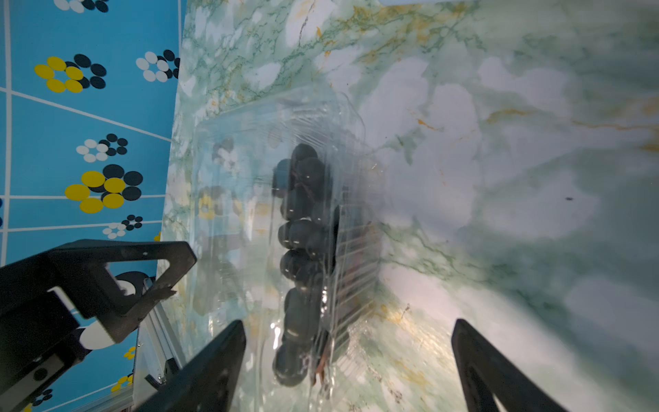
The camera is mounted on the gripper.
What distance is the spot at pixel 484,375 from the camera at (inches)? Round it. It's roughly 3 in from the lens.
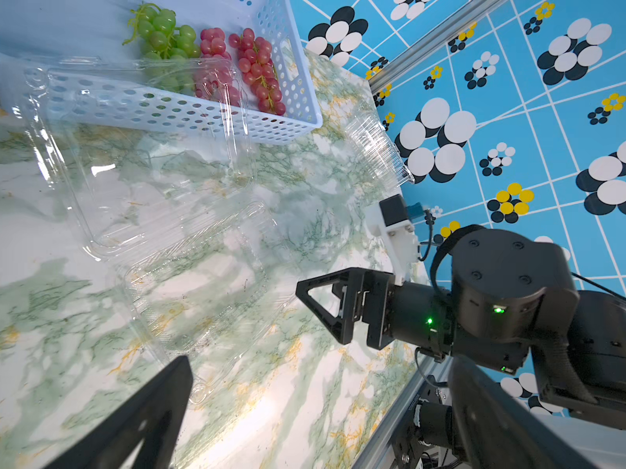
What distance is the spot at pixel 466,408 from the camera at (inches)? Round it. It's roughly 3 in from the lens.
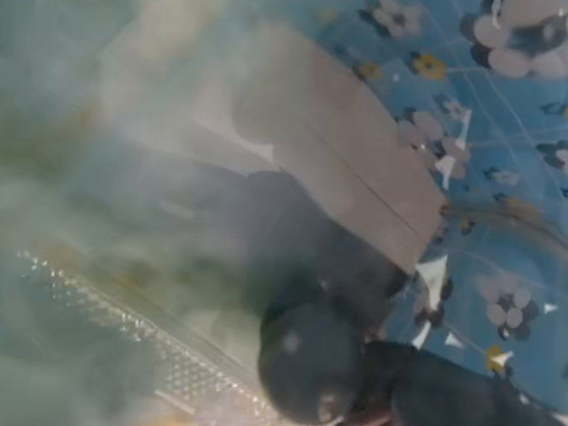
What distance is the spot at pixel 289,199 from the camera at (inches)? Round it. It's roughly 5 in from the lens.
